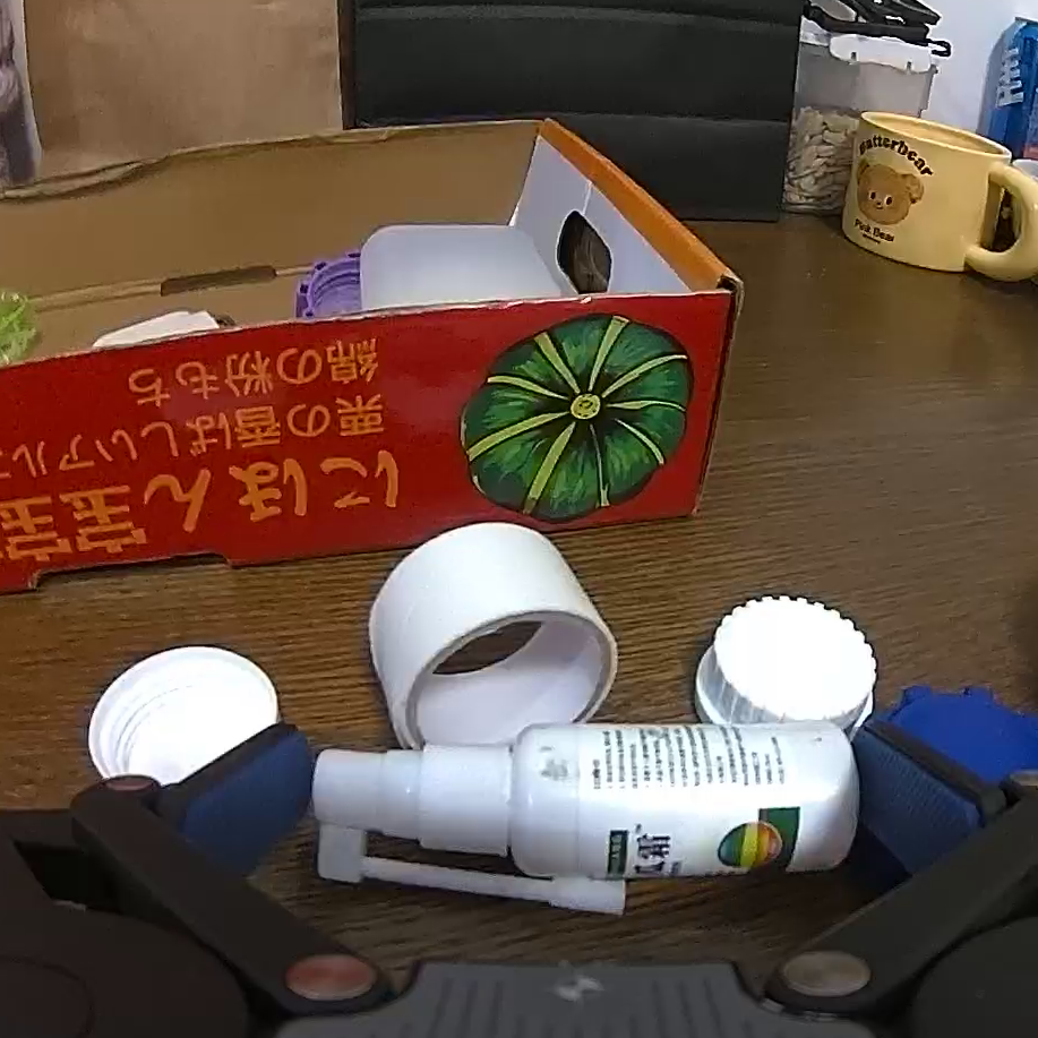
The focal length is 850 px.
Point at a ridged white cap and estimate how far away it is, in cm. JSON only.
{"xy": [790, 663], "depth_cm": 17.6}
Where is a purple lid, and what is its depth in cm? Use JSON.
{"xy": [328, 291], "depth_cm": 29.8}
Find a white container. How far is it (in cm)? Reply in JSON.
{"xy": [460, 262], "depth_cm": 26.2}
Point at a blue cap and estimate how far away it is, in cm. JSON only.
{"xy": [981, 730], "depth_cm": 16.1}
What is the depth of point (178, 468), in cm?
18.8
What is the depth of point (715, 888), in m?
0.149
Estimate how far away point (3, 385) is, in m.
0.159
